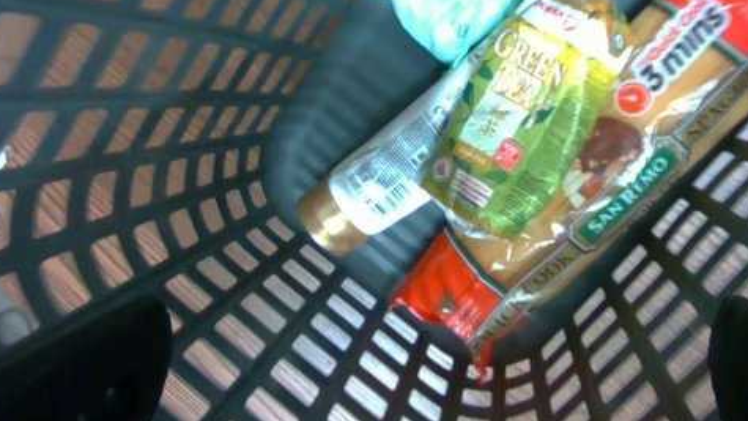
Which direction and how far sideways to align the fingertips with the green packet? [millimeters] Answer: Approximately 56 millimetres right.
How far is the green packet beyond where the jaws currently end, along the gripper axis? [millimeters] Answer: Around 188 millimetres to go.
